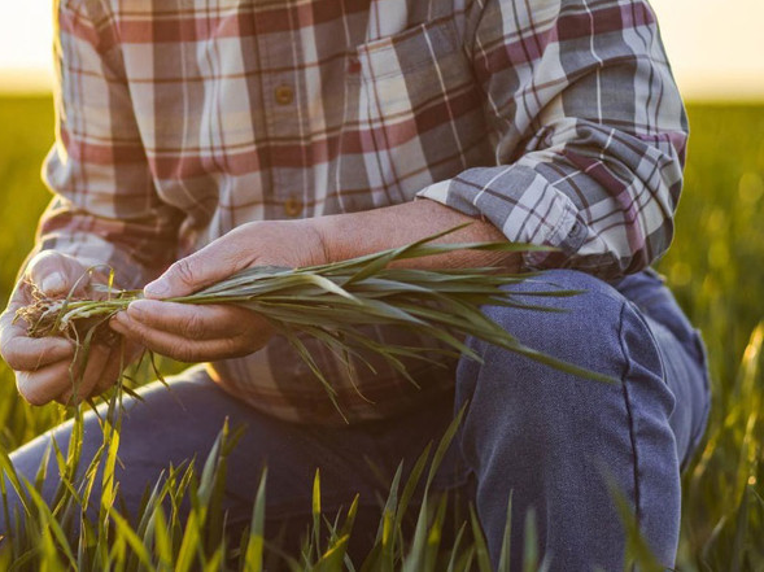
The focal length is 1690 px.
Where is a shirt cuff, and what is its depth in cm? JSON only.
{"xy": [516, 212], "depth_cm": 133.8}
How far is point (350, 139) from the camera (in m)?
1.534
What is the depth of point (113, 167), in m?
1.729
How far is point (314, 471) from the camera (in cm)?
159.5
